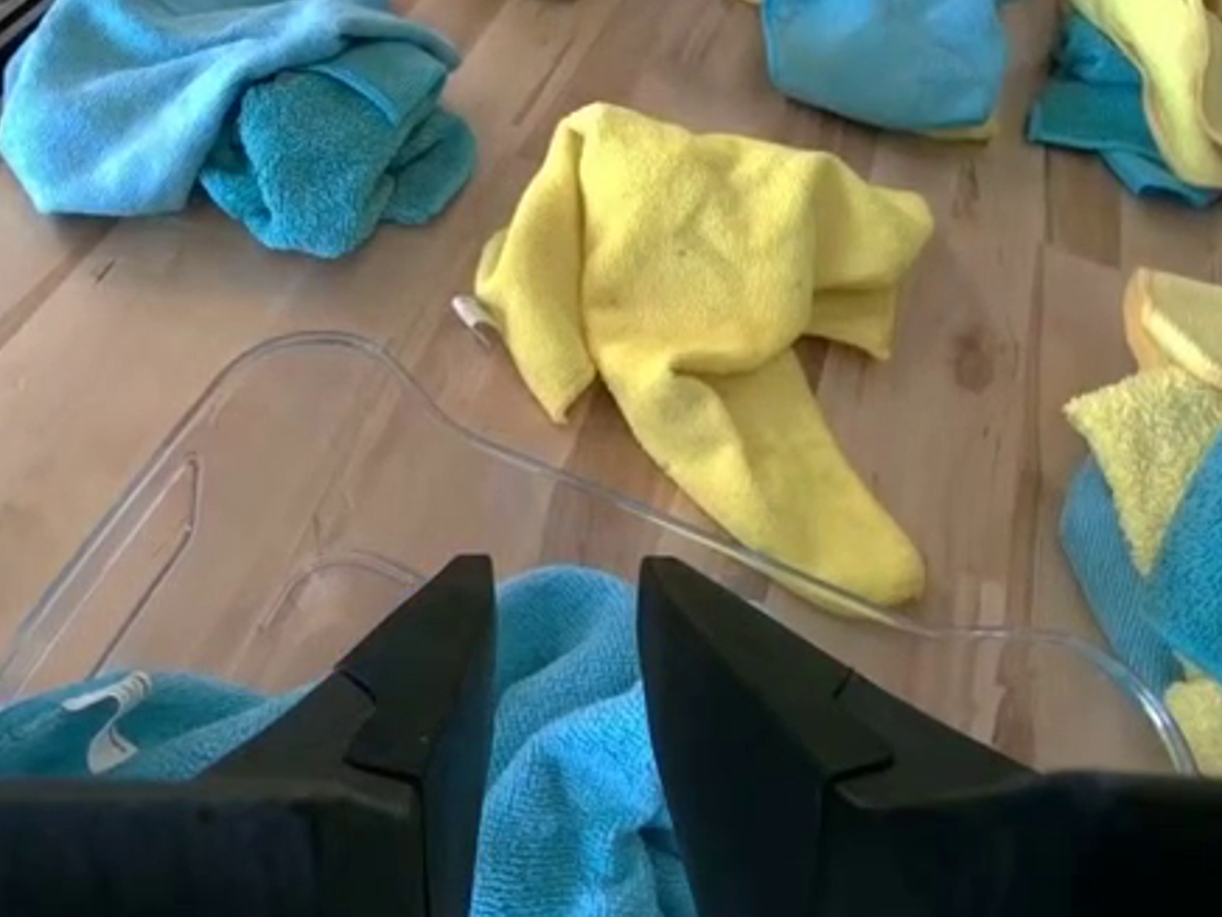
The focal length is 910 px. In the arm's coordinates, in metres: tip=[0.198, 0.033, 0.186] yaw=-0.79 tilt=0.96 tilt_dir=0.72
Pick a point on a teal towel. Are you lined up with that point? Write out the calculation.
Teal towel: pixel (556, 747)
Where the gripper would land if lowered straight down: (468, 886)
Offset right in the picture ≈ 0.018 m
Offset up in the picture ≈ 0.022 m
Picture right, in the arm's axes = (cos(yaw), sin(yaw)) = (cos(-0.79), sin(-0.79)) = (0.704, -0.710)
Picture up, in the arm's axes = (-sin(yaw), cos(yaw)) = (0.710, 0.704)
Move = offset right * picture right + offset up * picture up = 0.018 * (0.704, -0.710) + 0.022 * (0.710, 0.704) = (0.028, 0.003) m
Goal = tip + move = (0.198, 0.033) + (0.028, 0.003) = (0.226, 0.036) m
Length of the move = sqrt(0.028^2 + 0.003^2) = 0.028 m
Lined up (within 0.02 m)? 0.028 >= 0.02, so no
